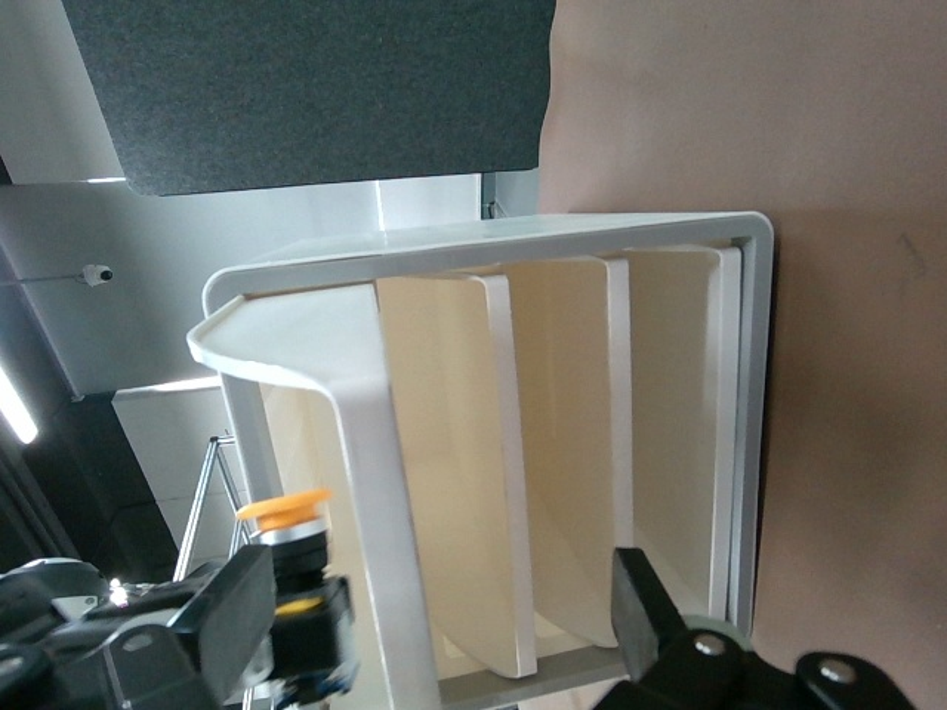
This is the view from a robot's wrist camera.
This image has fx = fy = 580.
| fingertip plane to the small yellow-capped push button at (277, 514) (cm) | 12.0 |
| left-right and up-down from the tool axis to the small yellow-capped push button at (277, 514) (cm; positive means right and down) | -9.0, 2.5 |
